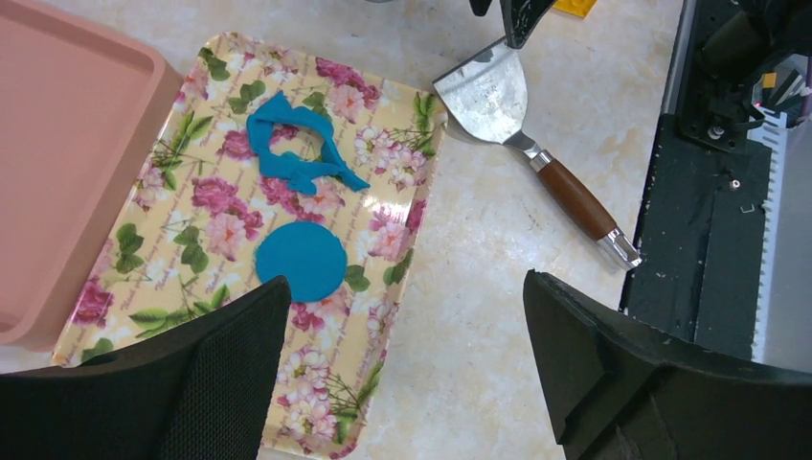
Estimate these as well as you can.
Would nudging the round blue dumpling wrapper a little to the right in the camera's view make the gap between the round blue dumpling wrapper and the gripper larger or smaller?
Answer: Smaller.
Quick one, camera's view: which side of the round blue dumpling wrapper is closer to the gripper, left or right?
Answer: Right.
